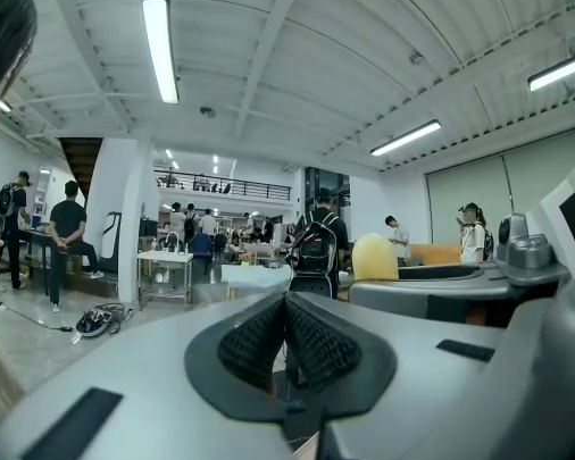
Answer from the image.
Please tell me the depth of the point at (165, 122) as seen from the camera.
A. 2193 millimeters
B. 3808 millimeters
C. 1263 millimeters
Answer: A
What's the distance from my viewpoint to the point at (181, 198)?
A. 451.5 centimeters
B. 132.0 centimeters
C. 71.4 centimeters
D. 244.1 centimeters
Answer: A
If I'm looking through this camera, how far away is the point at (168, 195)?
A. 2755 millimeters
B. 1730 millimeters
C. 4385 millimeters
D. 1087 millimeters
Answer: C
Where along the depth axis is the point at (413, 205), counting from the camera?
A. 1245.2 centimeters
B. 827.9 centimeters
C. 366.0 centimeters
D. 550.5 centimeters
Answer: C
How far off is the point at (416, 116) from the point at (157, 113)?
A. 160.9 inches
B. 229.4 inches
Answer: A
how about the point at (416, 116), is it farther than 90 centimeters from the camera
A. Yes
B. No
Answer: A
